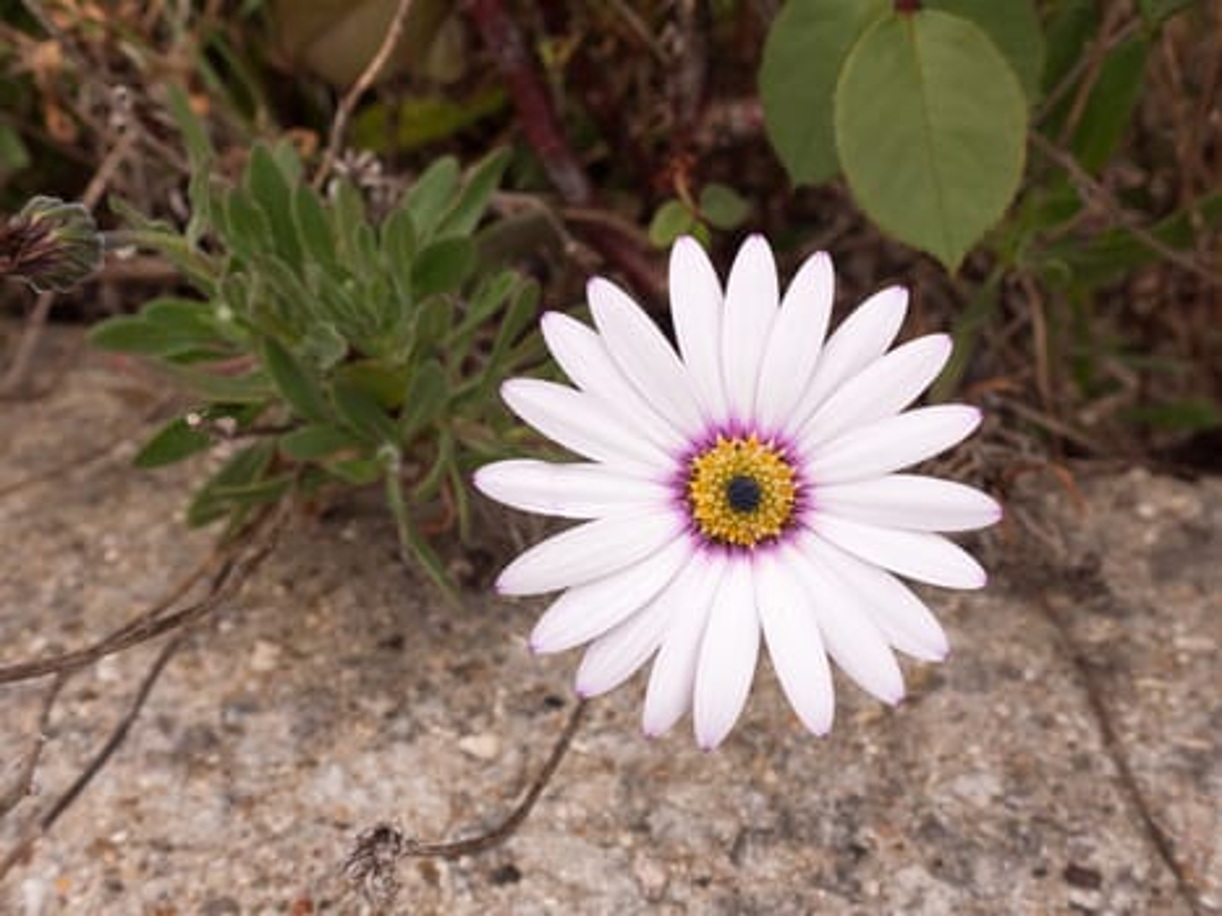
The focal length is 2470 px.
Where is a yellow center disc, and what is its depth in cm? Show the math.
Position in the image: (741, 493)
Endpoints: (699, 454), (781, 532)
Apparent span = √((781 - 699)² + (532 - 454)²) = 113 px
Physical span ≈ 1.3 cm
Depth = focal length · physical span / apparent span = 2470 · 1.3 / 113 = 28.4 cm
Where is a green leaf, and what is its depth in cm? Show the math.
Position in the image: (930, 132)
Endpoints: (911, 14), (953, 270)
Apparent span = √((953 - 911)² + (270 - 14)²) = 259 px
Physical span ≈ 3.2 cm
Depth = focal length · physical span / apparent span = 2470 · 3.2 / 259 = 30.5 cm
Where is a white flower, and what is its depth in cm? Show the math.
Position in the image: (739, 493)
Endpoints: (603, 692), (890, 289)
Apparent span = √((890 - 603)² + (692 - 289)²) = 495 px
Physical span ≈ 5.5 cm
Depth = focal length · physical span / apparent span = 2470 · 5.5 / 495 = 27.4 cm
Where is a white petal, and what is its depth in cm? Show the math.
Position in the image: (726, 658)
Endpoints: (710, 749), (744, 561)
Apparent span = √((744 - 710)² + (749 - 561)²) = 191 px
Physical span ≈ 2.1 cm
Depth = focal length · physical span / apparent span = 2470 · 2.1 / 191 = 27.2 cm
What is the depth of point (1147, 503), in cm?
36.2
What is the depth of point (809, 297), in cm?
27.5
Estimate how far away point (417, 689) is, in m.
0.327
